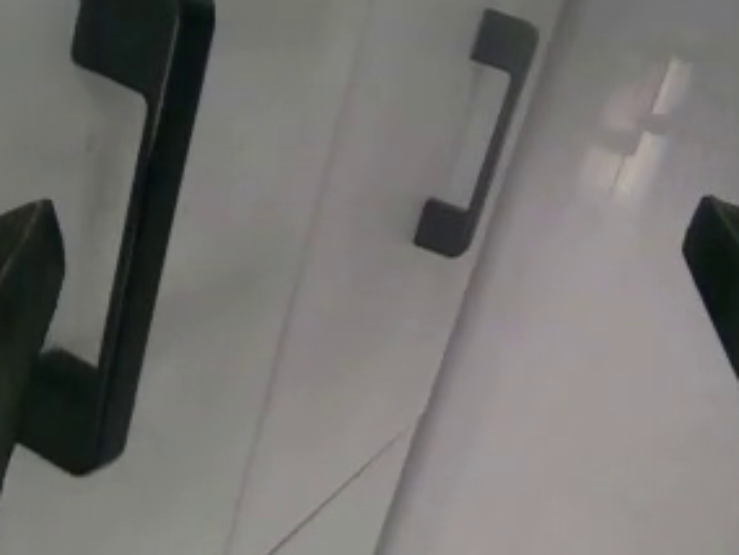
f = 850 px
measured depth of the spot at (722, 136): 0.50 metres.
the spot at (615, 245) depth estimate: 0.54 metres.
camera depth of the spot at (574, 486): 0.57 metres.
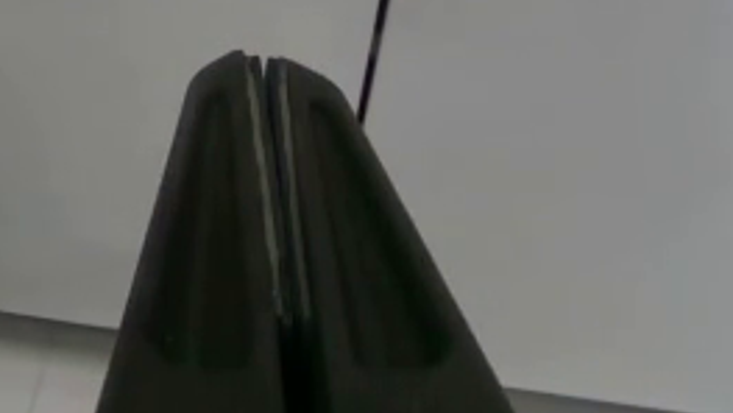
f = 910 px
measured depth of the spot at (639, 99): 0.42 metres.
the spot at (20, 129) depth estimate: 0.46 metres.
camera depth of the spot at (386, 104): 0.43 metres.
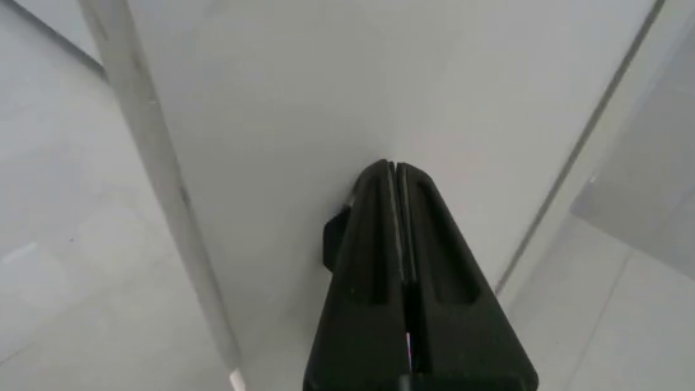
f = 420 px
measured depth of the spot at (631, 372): 0.78 metres.
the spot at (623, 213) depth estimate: 0.93 metres.
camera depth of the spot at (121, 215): 1.00 metres.
